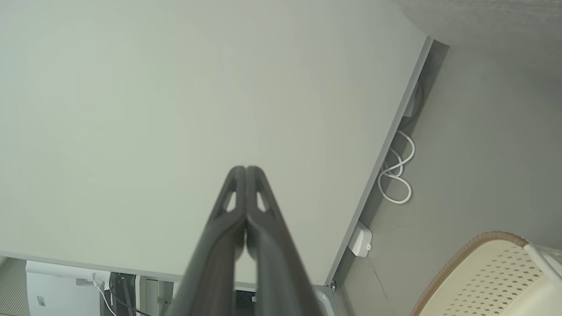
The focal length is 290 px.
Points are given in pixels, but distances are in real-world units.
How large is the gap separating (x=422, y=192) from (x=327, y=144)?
0.266 m

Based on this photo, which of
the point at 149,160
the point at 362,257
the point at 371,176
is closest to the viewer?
the point at 149,160

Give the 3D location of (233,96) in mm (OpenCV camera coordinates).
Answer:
(-119, -154, 697)

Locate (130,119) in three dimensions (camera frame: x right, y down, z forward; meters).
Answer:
(-0.385, -0.098, 0.688)

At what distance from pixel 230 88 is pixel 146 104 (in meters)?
0.214

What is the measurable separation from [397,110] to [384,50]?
0.523 feet

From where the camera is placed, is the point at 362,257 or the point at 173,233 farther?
the point at 362,257

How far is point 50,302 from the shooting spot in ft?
3.225

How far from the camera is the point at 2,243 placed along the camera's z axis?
31.67 inches

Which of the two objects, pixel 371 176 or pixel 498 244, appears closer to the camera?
pixel 498 244

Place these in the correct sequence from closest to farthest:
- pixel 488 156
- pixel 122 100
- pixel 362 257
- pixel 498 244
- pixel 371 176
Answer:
pixel 498 244 < pixel 488 156 < pixel 122 100 < pixel 371 176 < pixel 362 257

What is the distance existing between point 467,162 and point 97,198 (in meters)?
0.948

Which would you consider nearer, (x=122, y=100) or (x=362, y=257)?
(x=122, y=100)

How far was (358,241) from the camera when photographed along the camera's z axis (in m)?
0.959

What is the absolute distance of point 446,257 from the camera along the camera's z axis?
65.2 cm

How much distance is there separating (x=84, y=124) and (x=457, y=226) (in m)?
0.910

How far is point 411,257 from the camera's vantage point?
0.760 meters

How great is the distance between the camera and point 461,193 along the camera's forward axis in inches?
25.19

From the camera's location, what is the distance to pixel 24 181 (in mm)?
720

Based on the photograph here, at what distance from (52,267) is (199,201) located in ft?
2.152

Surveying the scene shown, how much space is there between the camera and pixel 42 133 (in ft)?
2.196

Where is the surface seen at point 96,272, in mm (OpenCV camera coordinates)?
(-675, 420, 957)

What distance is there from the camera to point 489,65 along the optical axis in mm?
614
